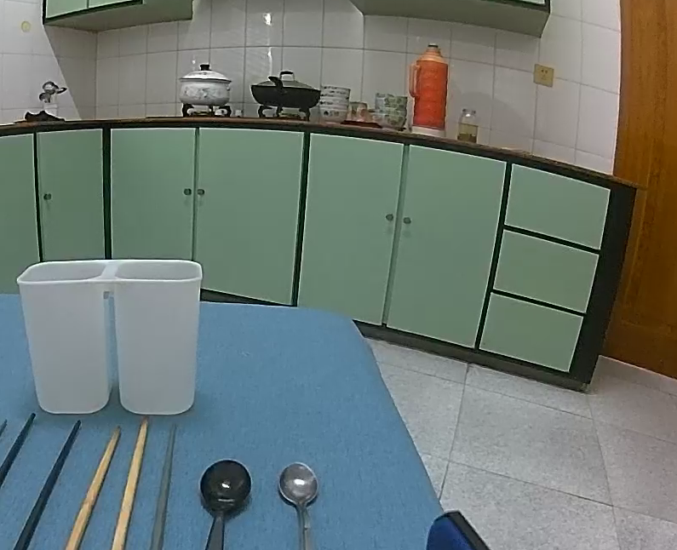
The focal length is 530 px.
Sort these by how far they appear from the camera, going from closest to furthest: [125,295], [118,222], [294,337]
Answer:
[125,295], [294,337], [118,222]

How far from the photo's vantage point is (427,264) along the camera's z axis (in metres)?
1.879

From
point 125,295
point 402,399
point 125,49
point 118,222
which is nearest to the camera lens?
point 125,295

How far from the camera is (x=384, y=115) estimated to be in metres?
1.893

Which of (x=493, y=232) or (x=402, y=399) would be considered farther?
(x=493, y=232)

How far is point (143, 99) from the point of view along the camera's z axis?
8.563 ft

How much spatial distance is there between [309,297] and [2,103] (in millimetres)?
1724

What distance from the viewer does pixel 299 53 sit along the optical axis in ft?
7.696

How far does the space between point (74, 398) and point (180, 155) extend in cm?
181.6

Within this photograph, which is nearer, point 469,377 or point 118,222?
point 469,377

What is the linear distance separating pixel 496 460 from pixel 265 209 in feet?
4.065

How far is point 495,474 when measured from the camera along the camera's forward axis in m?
1.256

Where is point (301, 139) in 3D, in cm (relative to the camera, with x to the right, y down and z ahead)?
(-12.1, -50.4, 190.1)

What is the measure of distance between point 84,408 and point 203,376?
5.10 inches

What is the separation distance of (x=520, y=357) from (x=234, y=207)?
1.232 meters

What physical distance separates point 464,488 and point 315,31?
2033 mm

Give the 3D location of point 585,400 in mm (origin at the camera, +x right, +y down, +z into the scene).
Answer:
(938, 407, 1756)

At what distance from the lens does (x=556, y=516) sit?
111.6 cm

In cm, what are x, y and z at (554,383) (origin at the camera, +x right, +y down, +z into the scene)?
(83.3, 36.3, 183.5)

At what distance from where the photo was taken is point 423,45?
219.1 cm

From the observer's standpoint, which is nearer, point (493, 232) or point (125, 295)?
point (125, 295)

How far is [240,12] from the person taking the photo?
2363 millimetres

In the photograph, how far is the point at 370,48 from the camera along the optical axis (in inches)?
88.80
